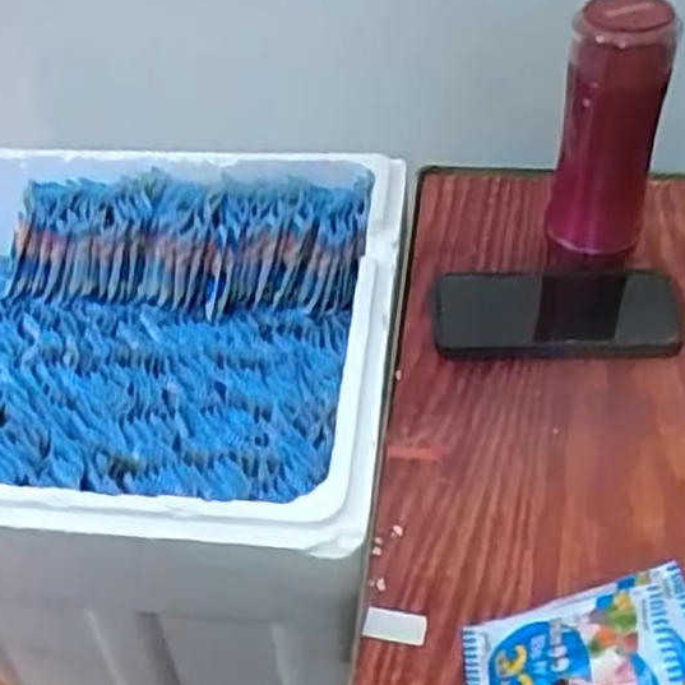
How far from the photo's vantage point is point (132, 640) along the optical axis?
0.603 meters

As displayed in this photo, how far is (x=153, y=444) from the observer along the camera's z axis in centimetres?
72.2

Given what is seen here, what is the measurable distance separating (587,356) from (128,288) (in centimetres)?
43.0

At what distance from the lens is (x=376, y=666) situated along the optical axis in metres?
0.475

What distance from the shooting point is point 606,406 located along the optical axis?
0.591 m

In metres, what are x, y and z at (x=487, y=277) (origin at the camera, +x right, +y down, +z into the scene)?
(0.108, -0.048, 0.679)

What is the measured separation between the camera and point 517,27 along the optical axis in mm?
728

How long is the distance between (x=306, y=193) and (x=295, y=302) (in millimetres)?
100

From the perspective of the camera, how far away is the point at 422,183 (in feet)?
2.579

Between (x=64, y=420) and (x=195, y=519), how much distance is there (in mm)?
269

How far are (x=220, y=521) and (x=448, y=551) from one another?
0.433ft

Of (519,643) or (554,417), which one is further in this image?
(554,417)

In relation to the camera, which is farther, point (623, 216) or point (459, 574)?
point (623, 216)

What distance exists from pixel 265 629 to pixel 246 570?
0.225 ft

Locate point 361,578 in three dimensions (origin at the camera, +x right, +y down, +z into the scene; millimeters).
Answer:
(11, 135, 522)

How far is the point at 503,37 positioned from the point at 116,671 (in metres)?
0.573

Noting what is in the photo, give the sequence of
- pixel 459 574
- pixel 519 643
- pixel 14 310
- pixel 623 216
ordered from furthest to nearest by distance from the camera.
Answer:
pixel 14 310 → pixel 623 216 → pixel 459 574 → pixel 519 643

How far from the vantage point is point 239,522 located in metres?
0.519

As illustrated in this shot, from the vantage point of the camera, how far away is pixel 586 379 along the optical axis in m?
0.617

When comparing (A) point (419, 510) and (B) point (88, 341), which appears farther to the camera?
(B) point (88, 341)

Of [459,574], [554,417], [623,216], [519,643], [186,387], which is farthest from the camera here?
[186,387]

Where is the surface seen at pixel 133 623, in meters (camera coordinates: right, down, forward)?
(-0.136, 0.183, 0.588)

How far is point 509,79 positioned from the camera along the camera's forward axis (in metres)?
0.822
